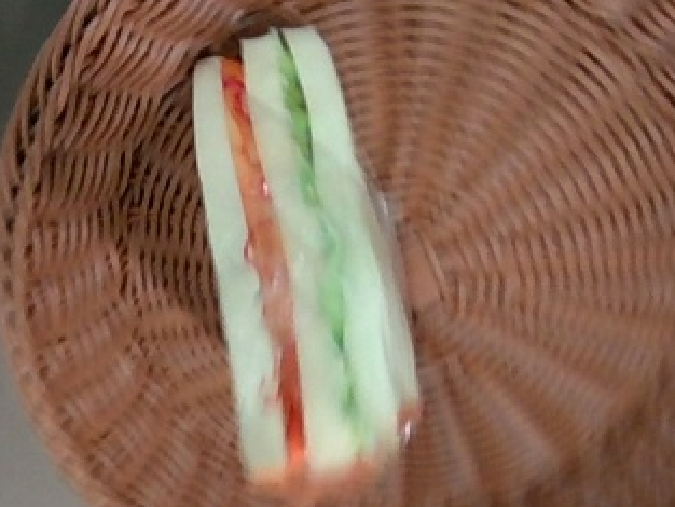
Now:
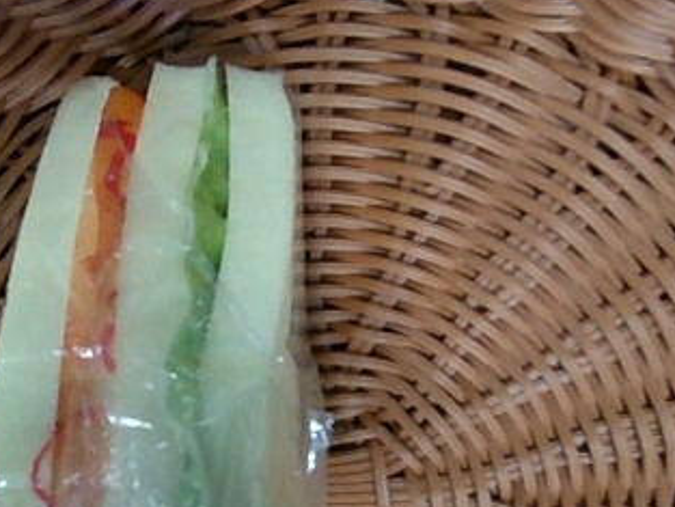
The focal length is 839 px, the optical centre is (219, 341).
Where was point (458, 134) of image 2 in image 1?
[419, 33]
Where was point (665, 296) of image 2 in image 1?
[567, 93]
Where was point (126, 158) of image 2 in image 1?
[242, 93]
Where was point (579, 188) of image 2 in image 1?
[499, 44]
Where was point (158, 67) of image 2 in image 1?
[243, 41]
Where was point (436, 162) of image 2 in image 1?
[410, 52]
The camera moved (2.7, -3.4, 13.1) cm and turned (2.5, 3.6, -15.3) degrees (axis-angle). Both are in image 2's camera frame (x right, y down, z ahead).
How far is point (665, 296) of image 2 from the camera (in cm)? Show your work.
In image 1: (567, 93)
Lens distortion: small
With the camera's turn undone = (567, 93) rotated by (-2.5, -3.6, 15.3) degrees = (550, 227)
Shift in x = 550 − 665 = -115 px
Pixels from centre = 550 − 219 = 331 px
Depth = (focal length × move right − pixels from centre × move ahead) / shift = (839 × 2.7 − 331 × 13.1) / (-115) = (2265.3 − 4336.1) / (-115) = -2070.8 / (-115) = 18.0 cm
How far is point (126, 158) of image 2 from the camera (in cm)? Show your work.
In image 1: (242, 93)
Lens distortion: small
With the camera's turn undone = (242, 93) rotated by (-2.5, -3.6, 15.3) degrees = (249, 140)
Shift in x = 249 − 126 = 123 px
Pixels from centre = 249 − 219 = 30 px
Depth = (focal length × move right − pixels from centre × move ahead) / shift = (839 × 2.7 − 30 × 13.1) / 123 = (2265.3 − 393) / 123 = 1872.3 / 123 = 15.2 cm
